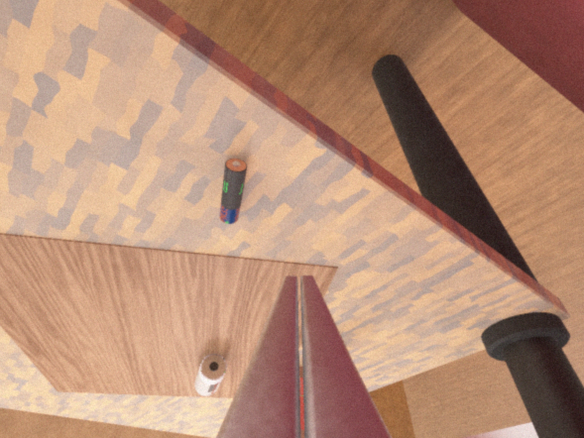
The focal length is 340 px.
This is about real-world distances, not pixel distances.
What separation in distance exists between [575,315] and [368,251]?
94.22 inches

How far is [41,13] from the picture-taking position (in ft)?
0.539

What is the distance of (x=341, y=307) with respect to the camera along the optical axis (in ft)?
1.220

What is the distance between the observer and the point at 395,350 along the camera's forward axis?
45.5 cm

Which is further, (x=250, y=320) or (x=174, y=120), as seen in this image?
(x=250, y=320)

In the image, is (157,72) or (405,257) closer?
(157,72)

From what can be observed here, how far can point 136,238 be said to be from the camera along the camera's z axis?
0.284 m

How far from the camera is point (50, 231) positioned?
0.276 metres

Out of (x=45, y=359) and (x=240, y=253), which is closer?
(x=240, y=253)

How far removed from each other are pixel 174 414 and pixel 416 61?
1012 mm

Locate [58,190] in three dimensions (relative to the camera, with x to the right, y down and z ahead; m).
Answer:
(-0.165, -0.020, 0.246)

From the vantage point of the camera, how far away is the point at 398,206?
10.32 inches

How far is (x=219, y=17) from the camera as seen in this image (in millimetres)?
843

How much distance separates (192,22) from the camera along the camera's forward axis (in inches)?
33.49

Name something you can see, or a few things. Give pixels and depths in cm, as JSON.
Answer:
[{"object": "battery", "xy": [232, 190], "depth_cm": 22.9}]

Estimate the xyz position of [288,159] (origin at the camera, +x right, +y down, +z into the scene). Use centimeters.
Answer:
(-0.3, -4.0, 22.8)

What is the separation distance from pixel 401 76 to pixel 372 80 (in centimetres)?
16.0

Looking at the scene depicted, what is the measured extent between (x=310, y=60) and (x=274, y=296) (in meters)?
0.768
